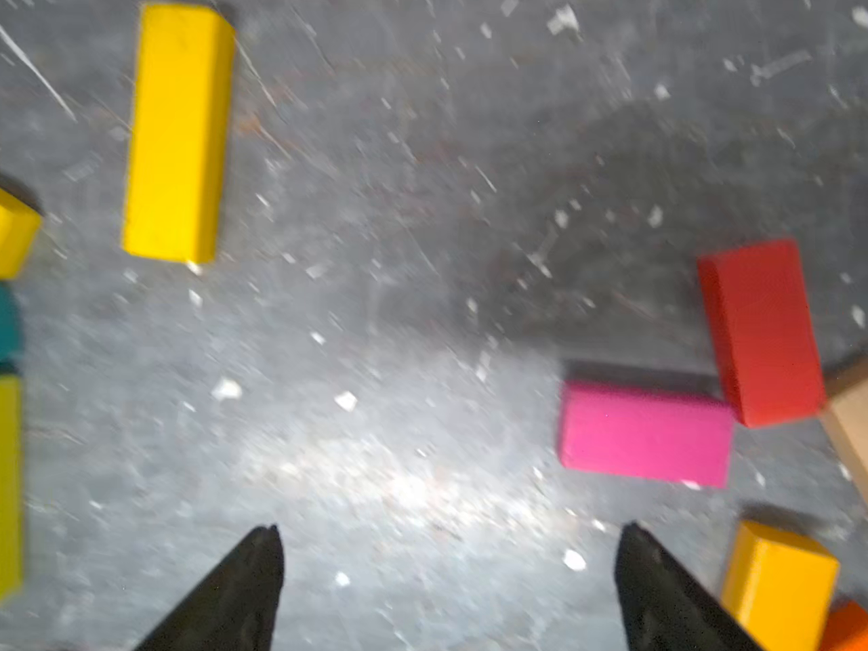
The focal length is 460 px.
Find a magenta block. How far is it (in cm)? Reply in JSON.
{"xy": [630, 432], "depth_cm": 17.0}
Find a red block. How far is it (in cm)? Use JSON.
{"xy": [752, 280], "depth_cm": 16.5}
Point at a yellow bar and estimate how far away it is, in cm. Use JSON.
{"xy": [188, 37], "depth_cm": 17.3}
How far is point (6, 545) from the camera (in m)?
0.197
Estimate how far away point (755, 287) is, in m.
0.165
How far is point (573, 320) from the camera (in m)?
0.183
